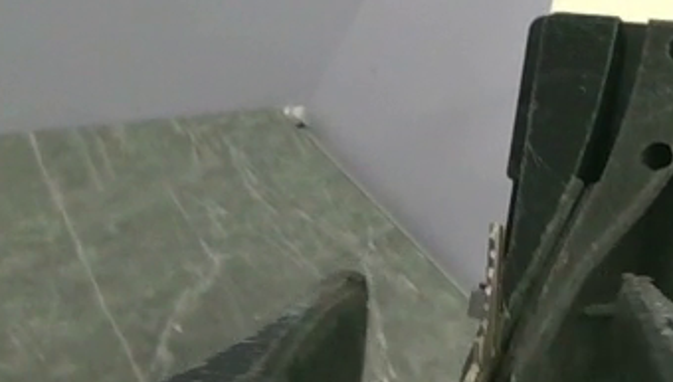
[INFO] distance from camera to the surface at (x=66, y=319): 0.723 m
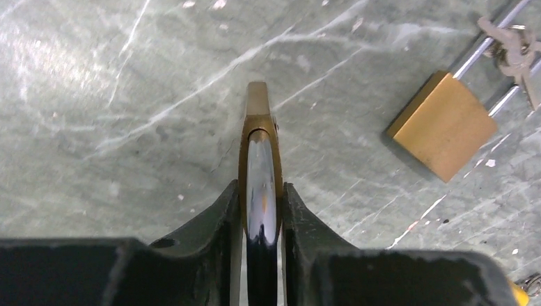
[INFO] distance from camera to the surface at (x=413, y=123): 0.163 m
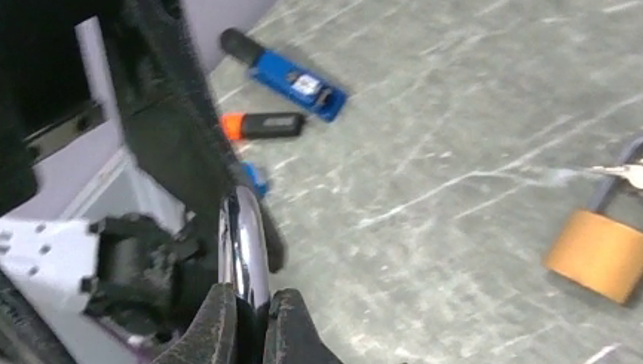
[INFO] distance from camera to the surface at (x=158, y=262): 0.508 m
